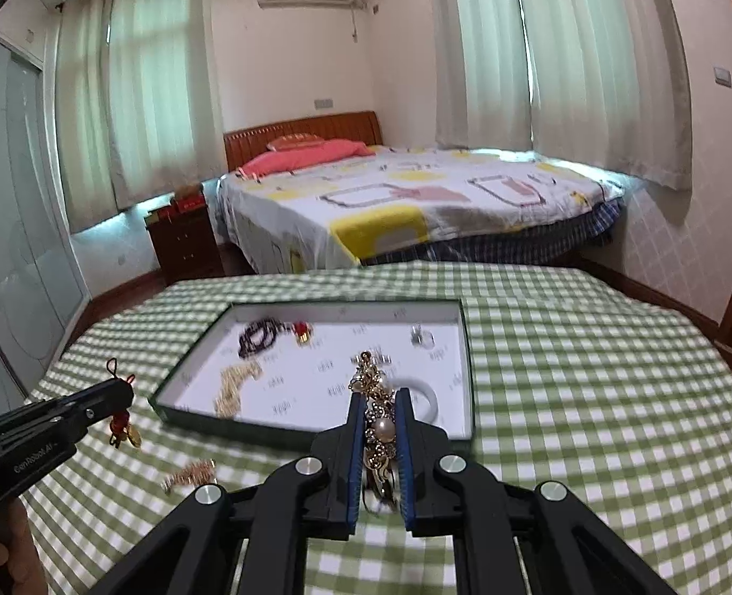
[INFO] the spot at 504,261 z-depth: 0.894 m.
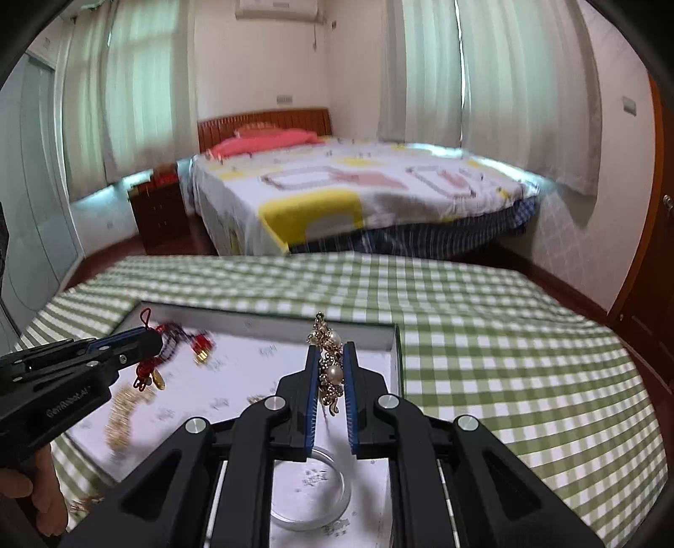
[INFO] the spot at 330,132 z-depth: 2.462 m.
